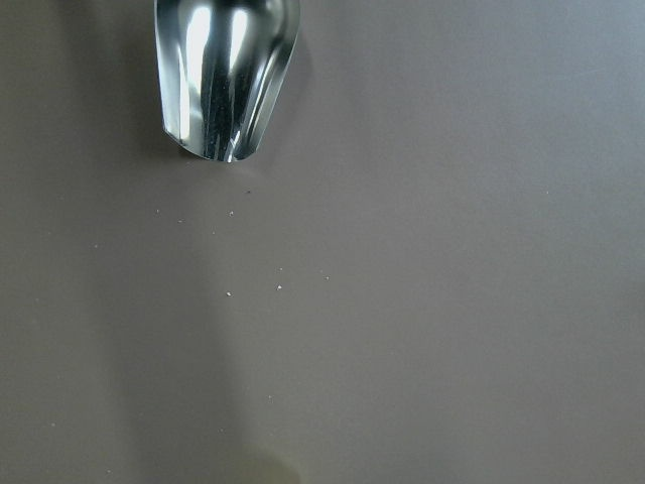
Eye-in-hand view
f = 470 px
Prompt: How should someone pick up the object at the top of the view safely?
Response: Gently, keeping fingers off its thin edge.

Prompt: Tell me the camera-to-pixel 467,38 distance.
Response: around 35.1 cm

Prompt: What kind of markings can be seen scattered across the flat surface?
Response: Tiny pale specks.

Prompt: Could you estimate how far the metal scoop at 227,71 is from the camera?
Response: around 32.3 cm

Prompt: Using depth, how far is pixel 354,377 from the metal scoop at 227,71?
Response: around 24.7 cm

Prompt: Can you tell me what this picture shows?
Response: A shiny, curved metal scoop-like tool points down from the top over a plain grey-brown surface dotted with a few tiny pale crumbs, with a blurry yellowish patch at the bottom edge.

